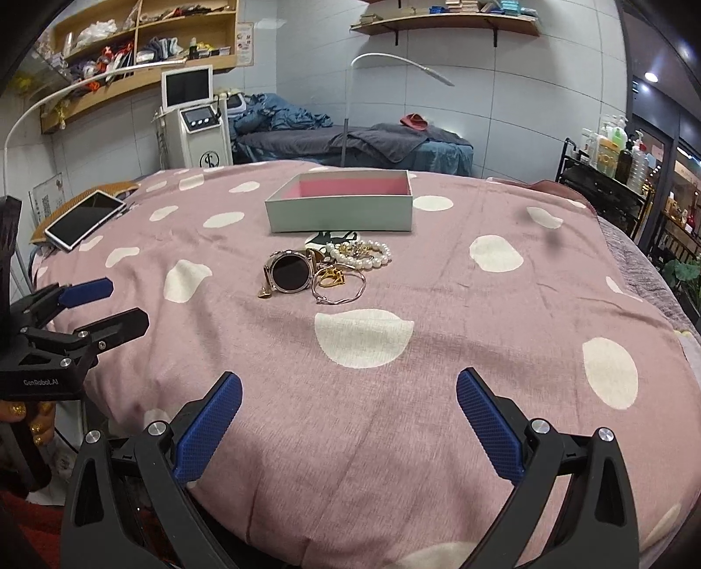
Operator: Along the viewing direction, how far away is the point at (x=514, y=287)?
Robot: 22.2 centimeters
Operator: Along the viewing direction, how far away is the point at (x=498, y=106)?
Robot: 98.8 centimeters
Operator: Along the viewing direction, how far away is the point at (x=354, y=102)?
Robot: 166.6 centimeters
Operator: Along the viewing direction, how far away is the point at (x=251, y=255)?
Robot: 30.8 centimeters
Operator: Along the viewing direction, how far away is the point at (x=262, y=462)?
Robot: 11.9 centimeters
